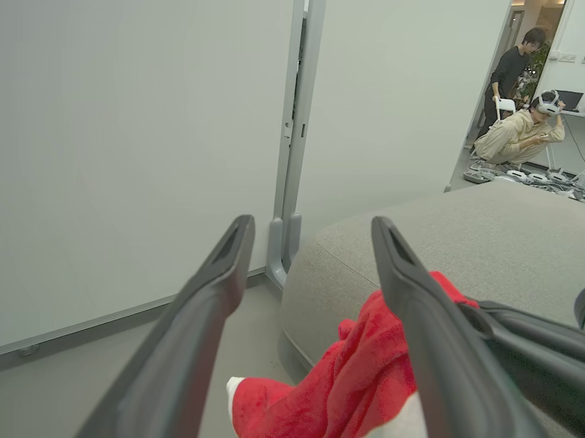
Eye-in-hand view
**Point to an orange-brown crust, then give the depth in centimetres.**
There isn't an orange-brown crust in this view.

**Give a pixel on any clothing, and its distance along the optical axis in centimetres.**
(365, 378), 12 centimeters

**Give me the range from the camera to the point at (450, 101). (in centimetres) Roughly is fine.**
~113 centimeters

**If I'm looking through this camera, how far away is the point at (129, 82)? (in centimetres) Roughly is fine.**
~51 centimeters

